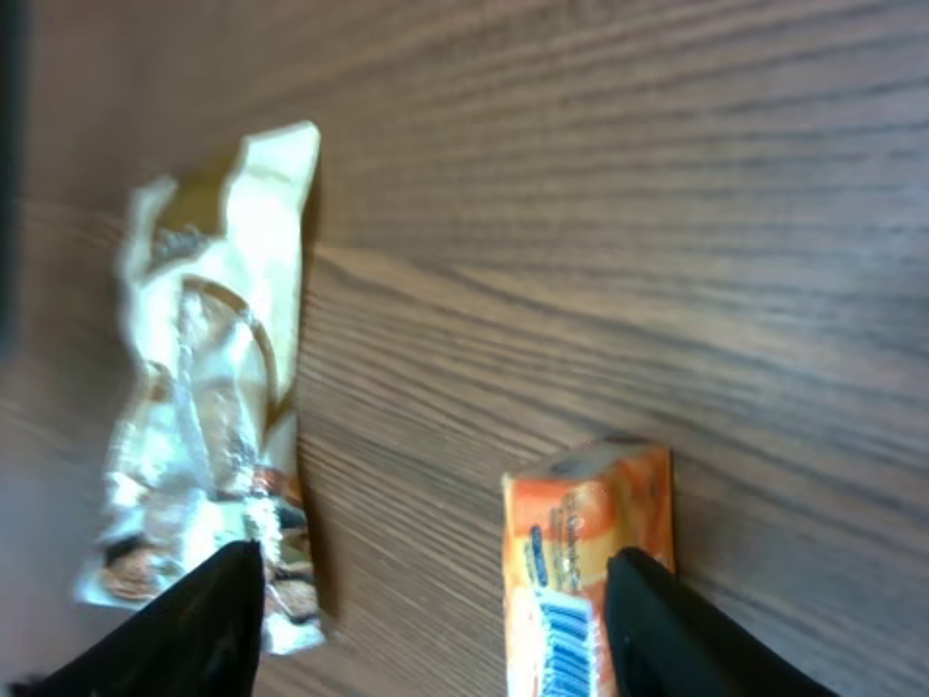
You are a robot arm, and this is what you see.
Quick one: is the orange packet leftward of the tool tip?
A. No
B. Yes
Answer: A.
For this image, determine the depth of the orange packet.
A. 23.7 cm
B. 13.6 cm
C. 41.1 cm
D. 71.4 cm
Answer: B.
